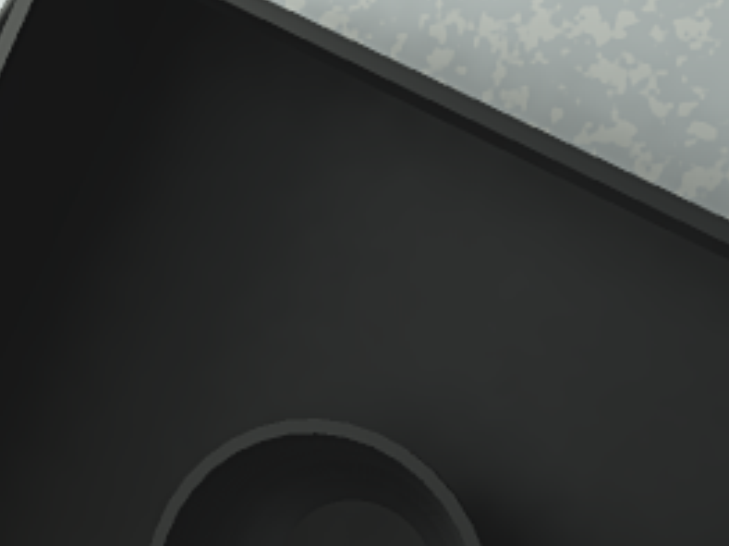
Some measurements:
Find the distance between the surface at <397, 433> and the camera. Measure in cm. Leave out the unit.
28
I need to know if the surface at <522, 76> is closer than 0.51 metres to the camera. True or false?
true
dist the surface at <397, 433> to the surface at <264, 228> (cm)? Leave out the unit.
6
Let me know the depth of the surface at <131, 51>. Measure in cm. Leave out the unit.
31
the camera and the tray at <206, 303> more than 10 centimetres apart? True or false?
true
